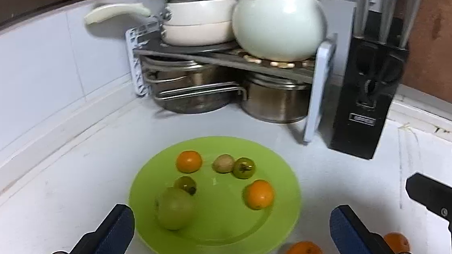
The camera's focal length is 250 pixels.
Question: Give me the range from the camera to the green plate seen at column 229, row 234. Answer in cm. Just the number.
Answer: 27.1

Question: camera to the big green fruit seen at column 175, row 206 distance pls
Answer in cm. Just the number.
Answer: 25.7

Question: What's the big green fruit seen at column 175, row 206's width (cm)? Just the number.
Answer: 4.5

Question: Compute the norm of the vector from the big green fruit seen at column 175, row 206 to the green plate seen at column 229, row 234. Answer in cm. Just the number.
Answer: 7.0

